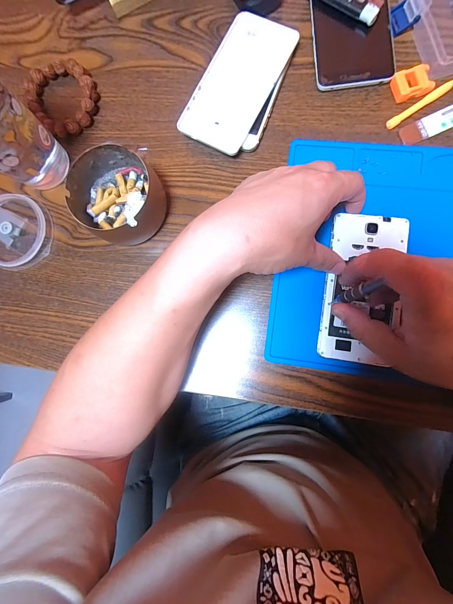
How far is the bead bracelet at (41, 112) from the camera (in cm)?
31.9
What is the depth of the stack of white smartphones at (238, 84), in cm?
29.8
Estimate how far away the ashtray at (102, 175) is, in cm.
28.7
